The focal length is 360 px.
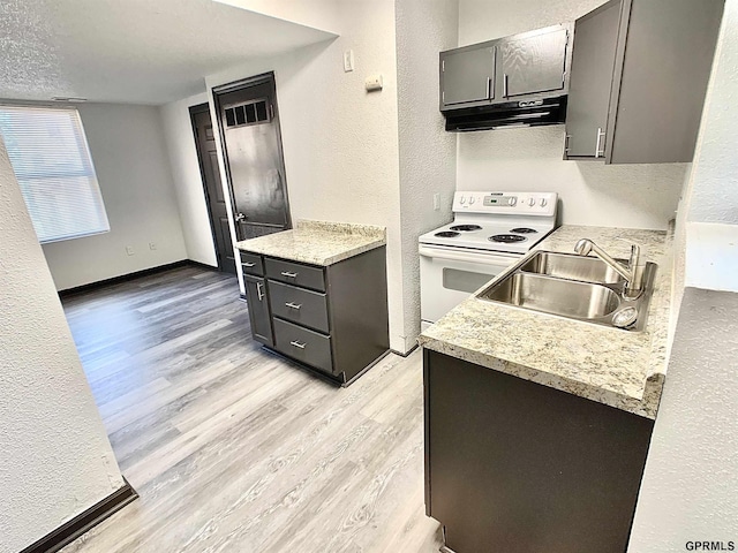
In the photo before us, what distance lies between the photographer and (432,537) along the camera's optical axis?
1.42 meters

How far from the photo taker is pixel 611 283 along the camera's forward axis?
1.45 m

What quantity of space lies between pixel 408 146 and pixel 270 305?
143 cm

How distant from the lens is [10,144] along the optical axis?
3766 millimetres

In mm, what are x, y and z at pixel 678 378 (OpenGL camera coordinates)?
(640, -211, -751)

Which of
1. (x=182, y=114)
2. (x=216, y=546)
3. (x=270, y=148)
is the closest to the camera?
(x=216, y=546)

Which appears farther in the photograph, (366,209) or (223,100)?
(223,100)

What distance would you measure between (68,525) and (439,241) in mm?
2283

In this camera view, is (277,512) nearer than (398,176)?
Yes

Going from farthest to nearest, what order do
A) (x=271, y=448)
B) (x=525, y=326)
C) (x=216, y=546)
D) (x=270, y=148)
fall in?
(x=270, y=148), (x=271, y=448), (x=216, y=546), (x=525, y=326)

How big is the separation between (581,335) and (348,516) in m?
1.20

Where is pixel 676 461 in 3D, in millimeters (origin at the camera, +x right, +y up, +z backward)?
(679, -409, -802)

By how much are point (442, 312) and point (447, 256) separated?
438mm

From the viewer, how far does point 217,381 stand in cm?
251

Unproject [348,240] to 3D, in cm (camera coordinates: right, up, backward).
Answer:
(-14, 25, -254)

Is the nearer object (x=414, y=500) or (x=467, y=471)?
(x=467, y=471)

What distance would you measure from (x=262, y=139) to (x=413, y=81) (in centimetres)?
150

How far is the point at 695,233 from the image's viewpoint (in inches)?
36.2

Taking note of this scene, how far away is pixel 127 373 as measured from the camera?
8.80 ft

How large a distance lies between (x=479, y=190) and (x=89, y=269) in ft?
15.4

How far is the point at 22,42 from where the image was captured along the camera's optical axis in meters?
2.01

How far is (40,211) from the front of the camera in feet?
13.2

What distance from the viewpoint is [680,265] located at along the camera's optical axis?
0.89m
